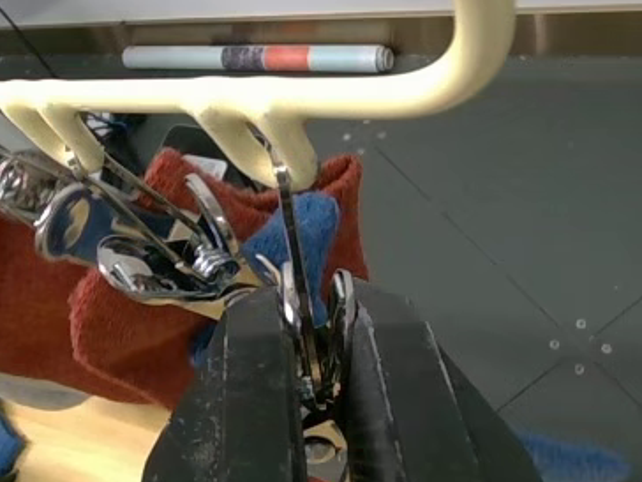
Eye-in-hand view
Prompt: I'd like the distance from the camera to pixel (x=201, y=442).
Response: About 6.6 cm

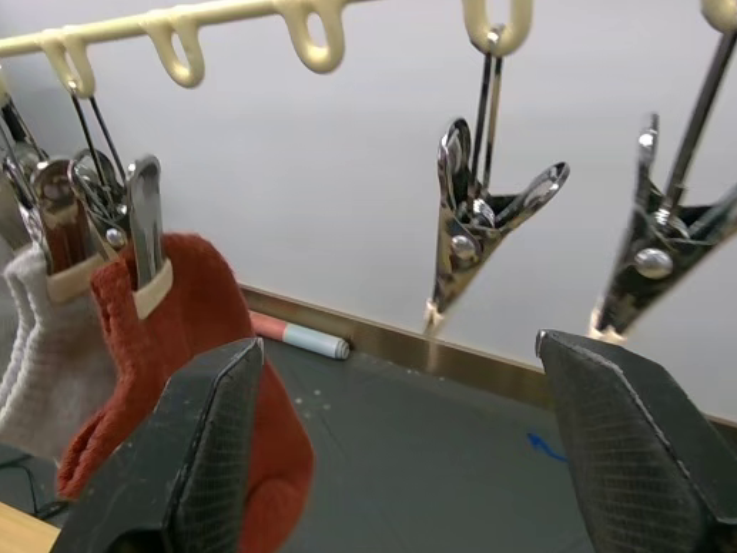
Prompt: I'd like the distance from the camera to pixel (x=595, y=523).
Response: About 8.2 cm

